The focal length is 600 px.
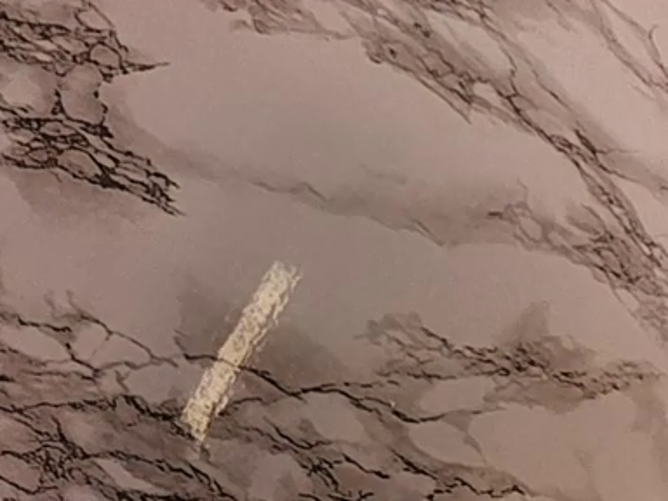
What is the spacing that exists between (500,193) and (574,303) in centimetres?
5.2

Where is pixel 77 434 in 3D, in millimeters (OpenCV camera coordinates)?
(-75, 52, 158)

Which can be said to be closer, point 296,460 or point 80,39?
point 296,460

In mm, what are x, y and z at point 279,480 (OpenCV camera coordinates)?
(-17, 69, 170)

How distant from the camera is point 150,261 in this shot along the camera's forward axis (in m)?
0.180

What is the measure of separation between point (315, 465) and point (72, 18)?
0.595 ft

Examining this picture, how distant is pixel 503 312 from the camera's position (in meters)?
0.210

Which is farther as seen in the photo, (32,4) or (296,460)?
(32,4)

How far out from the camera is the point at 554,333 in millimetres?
214

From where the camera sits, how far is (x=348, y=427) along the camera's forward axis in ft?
0.594

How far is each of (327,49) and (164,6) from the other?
0.216 feet

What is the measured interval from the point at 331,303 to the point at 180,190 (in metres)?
0.062

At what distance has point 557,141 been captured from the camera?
0.245 m

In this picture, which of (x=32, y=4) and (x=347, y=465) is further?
(x=32, y=4)

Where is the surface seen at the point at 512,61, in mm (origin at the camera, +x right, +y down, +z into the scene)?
(79, -86, 254)

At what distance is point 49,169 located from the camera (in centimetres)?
18.0

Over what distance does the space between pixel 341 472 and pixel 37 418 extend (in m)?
0.094

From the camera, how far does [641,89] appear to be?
0.278 metres

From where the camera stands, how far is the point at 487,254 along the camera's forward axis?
0.709ft

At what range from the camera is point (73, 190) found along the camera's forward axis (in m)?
0.181

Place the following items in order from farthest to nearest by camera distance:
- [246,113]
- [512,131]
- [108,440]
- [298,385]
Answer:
[512,131], [246,113], [298,385], [108,440]

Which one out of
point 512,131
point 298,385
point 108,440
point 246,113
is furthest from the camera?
point 512,131

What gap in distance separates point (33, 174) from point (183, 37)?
7.5cm
